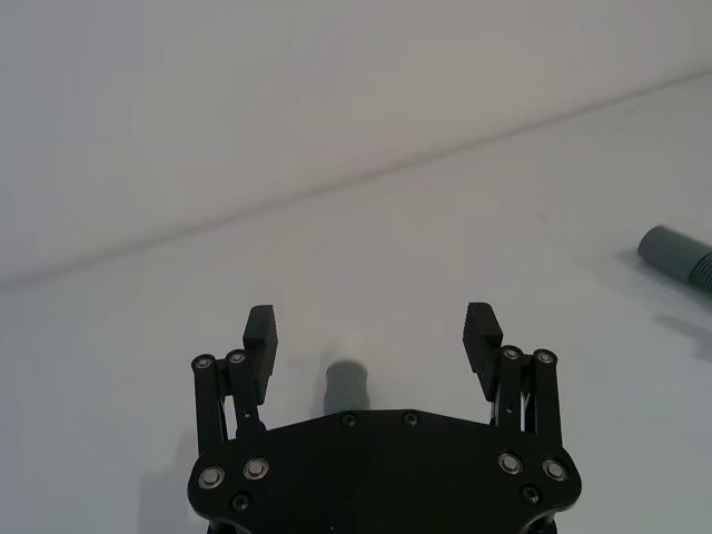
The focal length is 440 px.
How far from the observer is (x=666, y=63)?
535 mm

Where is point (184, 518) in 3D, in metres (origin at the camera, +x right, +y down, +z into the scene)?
(-0.089, 0.130, 0.225)

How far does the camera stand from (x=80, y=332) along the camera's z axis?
342 millimetres

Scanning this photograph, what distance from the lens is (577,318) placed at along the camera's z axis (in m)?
0.279

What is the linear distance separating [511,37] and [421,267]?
0.901ft

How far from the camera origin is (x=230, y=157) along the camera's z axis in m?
0.413

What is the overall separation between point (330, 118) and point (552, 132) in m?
0.246

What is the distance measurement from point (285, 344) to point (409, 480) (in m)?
0.213

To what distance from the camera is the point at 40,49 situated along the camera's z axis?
0.318m

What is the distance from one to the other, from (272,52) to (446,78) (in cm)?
17.7

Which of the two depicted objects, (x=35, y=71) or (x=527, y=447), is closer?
(x=527, y=447)

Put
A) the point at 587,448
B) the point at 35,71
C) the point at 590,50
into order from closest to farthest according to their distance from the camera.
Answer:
the point at 587,448 < the point at 35,71 < the point at 590,50

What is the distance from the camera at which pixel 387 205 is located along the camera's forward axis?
41.4 cm

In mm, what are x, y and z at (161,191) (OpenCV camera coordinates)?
(-181, -72, 408)

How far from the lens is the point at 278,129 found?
413 mm

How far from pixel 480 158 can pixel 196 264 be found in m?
0.301

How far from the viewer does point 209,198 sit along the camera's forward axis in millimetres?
428

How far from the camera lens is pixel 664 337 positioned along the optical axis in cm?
25.8

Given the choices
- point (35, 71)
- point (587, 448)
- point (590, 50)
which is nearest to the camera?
point (587, 448)

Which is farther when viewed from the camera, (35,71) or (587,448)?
(35,71)

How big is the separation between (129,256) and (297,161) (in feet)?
0.604

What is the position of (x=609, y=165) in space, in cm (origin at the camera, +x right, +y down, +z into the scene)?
(23.8, -9.7, 40.6)

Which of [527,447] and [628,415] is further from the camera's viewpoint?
[628,415]
